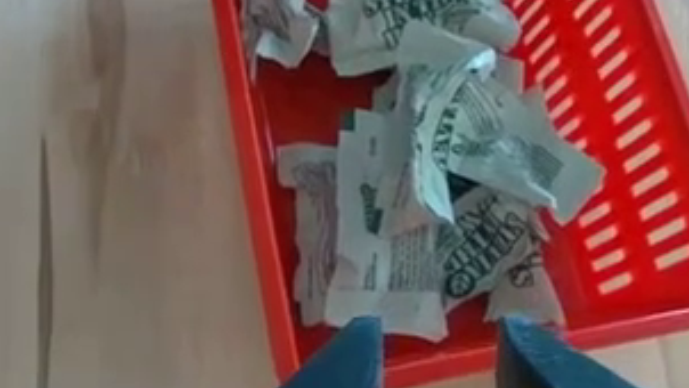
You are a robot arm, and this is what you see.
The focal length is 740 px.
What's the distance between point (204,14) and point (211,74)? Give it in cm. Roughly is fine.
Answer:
2
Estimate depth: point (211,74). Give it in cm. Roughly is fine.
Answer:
23
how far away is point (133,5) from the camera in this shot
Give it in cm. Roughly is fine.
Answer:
23
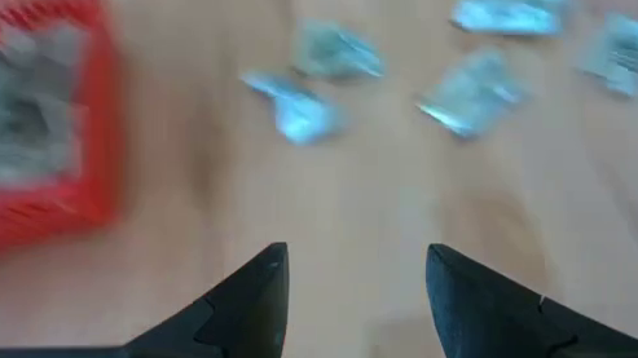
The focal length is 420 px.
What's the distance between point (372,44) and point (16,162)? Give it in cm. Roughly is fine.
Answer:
19
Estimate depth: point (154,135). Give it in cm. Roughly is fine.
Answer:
22
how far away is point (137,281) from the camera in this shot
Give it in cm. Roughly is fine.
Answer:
18
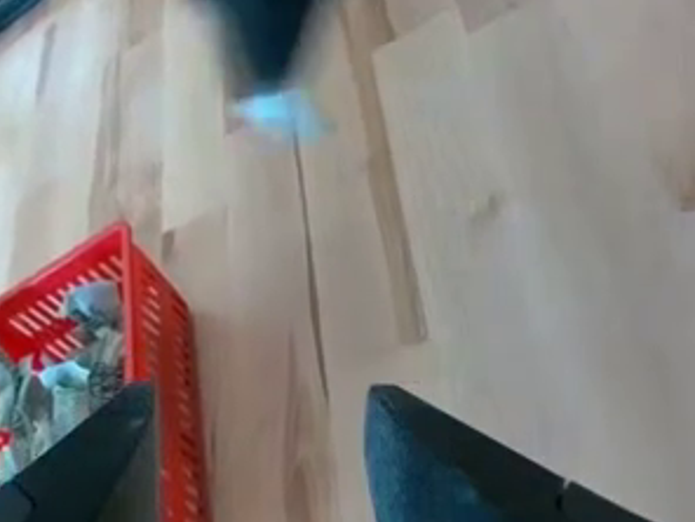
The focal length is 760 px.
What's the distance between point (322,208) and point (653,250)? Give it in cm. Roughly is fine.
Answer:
13
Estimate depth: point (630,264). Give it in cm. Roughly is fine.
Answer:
26
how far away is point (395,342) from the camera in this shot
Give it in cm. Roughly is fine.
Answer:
29
